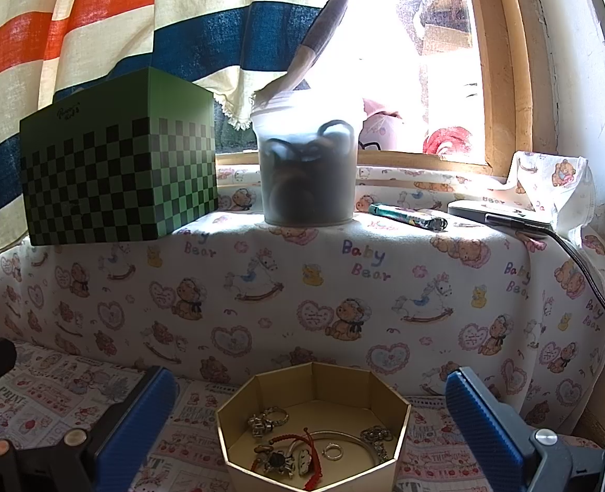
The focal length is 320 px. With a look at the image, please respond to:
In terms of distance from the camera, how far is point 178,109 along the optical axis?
238 mm

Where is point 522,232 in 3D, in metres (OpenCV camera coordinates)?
(0.178, -0.015, 0.215)

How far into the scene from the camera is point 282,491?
124 millimetres

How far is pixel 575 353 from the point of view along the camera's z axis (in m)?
0.220

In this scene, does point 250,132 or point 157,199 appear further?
point 250,132

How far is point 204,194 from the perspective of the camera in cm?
30.6

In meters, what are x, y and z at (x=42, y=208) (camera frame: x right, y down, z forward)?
(-0.245, -0.042, 0.227)

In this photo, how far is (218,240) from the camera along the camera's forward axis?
23.9 centimetres

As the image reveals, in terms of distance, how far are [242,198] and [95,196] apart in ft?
0.525

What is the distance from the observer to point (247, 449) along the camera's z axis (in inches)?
7.48

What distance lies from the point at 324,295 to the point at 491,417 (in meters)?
0.177

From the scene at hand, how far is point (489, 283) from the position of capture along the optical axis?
0.711 feet

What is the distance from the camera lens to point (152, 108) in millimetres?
200

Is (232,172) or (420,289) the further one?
(232,172)

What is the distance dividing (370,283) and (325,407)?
10.9 centimetres

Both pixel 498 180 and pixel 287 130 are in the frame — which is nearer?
pixel 287 130

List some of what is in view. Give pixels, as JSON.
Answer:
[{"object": "red cord", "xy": [316, 463]}]

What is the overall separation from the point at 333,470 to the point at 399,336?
11.8 cm
